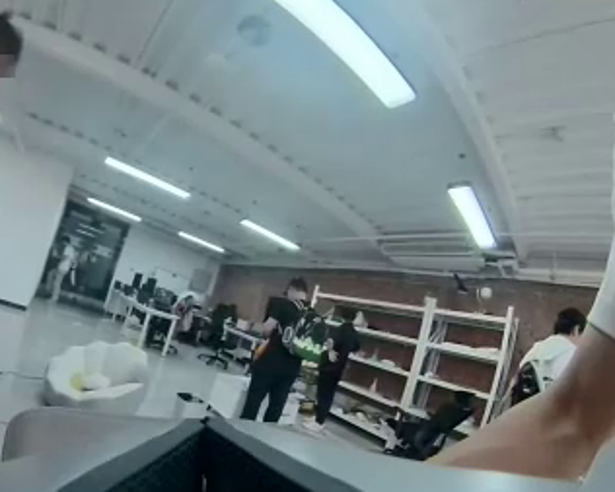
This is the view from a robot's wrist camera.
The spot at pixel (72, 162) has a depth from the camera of 4.07 meters.
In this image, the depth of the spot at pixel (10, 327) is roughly 2.41 meters.
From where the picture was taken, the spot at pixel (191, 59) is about 2.12 meters away.
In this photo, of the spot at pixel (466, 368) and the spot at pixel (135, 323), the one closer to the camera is the spot at pixel (466, 368).
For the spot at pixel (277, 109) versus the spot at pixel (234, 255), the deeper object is the spot at pixel (234, 255).
